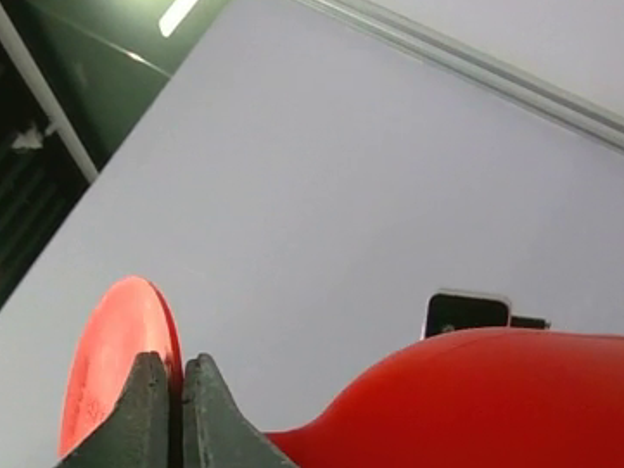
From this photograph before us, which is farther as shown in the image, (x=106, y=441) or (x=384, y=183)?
(x=384, y=183)

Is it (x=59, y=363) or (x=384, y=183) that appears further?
(x=384, y=183)

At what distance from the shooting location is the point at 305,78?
1.05m

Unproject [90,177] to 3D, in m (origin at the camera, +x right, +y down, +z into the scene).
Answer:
(-0.958, -0.249, 3.150)

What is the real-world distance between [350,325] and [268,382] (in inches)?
4.81

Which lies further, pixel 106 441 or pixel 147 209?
pixel 147 209

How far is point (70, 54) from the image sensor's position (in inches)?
94.82

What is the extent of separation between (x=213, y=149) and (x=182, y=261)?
16.3cm

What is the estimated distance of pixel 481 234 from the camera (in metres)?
0.97

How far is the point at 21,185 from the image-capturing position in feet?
9.12

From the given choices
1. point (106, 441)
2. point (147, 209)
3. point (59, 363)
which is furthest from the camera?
point (147, 209)

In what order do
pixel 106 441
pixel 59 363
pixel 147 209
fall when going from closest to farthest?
pixel 106 441, pixel 59 363, pixel 147 209

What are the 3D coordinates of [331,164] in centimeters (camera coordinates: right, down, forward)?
(2.1, -9.0, 100.8)

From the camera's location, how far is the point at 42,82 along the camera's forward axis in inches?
96.05

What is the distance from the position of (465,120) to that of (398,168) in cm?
11.0

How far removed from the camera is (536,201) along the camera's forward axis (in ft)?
3.25

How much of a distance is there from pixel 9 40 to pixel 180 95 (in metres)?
1.42

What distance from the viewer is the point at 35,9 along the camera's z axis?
218.2cm

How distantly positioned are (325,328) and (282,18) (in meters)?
0.45

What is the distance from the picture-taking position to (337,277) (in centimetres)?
95.6

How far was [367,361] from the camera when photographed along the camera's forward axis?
0.92 m

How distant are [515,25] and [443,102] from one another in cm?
12.9

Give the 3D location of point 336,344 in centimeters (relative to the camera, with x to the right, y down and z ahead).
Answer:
(2.7, 13.6, 92.7)
